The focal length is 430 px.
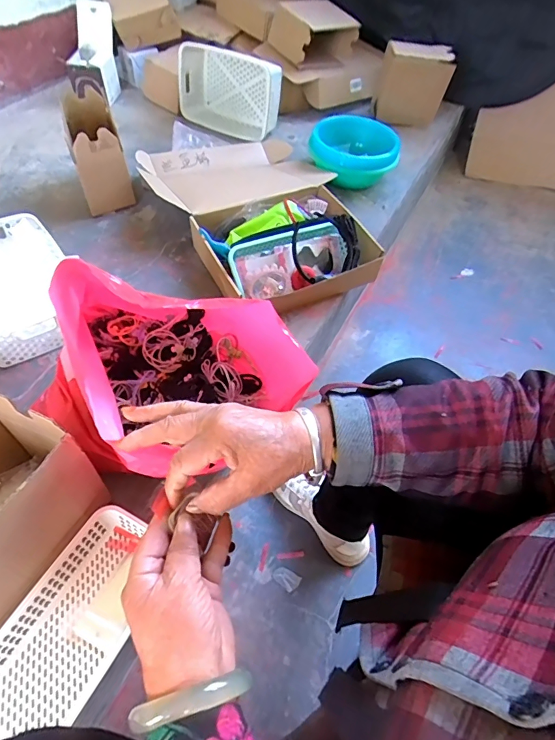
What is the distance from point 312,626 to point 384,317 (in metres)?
0.771

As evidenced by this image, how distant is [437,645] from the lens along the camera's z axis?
0.765 feet

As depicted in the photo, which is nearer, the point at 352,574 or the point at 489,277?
the point at 352,574

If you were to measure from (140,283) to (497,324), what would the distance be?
92.6 centimetres

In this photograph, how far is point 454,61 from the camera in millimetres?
1328

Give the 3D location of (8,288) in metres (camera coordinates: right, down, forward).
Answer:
(-0.464, -0.140, 0.744)

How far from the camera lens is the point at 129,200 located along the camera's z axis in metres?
1.048

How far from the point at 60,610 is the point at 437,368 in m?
0.543

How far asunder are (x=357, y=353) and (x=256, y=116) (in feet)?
2.754

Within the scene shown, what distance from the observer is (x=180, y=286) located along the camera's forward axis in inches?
36.24

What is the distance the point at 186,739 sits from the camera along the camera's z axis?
234mm

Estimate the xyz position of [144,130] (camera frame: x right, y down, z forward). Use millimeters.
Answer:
(-400, -722, 1297)

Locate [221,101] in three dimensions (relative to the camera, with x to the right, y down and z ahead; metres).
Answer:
(-0.179, -0.866, 1.386)

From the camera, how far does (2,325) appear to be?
704 millimetres

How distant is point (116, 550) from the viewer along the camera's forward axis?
0.595 meters

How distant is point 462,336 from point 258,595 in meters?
0.811

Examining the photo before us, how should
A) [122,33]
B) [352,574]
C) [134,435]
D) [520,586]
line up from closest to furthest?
[520,586] < [134,435] < [352,574] < [122,33]

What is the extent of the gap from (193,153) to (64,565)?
3.490ft

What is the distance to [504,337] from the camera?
1.148 metres

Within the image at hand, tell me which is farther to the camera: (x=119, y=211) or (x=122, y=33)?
(x=122, y=33)

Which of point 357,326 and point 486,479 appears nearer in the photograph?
point 486,479

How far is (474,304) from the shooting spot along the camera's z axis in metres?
1.213

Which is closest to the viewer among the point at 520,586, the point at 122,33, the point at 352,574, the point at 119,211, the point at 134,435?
the point at 520,586
